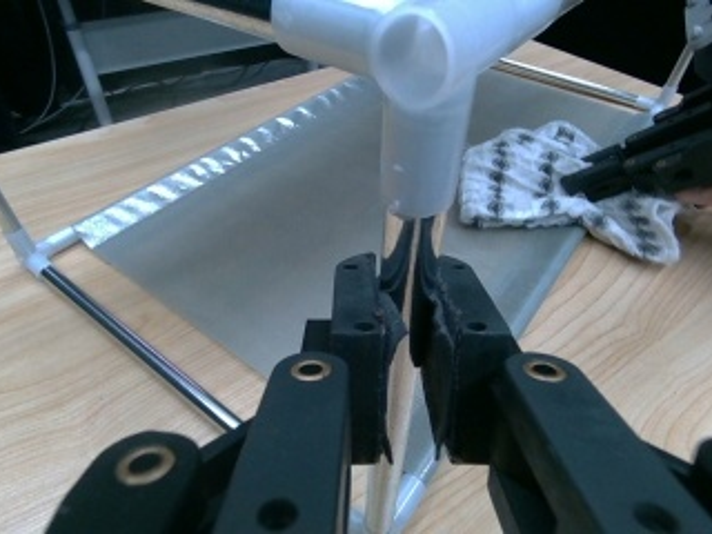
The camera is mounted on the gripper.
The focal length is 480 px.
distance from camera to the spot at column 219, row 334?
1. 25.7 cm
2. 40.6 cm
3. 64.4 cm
1. 25.7 cm

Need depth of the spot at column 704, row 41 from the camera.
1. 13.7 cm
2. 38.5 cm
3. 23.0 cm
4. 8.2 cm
3. 23.0 cm

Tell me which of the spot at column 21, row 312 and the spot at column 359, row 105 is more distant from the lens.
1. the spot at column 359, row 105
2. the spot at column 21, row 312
1. the spot at column 359, row 105

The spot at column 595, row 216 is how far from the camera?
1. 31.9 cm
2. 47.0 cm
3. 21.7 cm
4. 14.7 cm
1. 31.9 cm

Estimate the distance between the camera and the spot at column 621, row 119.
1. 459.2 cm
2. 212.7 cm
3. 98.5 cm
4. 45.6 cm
4. 45.6 cm

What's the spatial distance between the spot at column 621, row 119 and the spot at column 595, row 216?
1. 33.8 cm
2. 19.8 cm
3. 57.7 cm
2. 19.8 cm

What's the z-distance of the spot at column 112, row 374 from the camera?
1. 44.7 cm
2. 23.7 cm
2. 23.7 cm

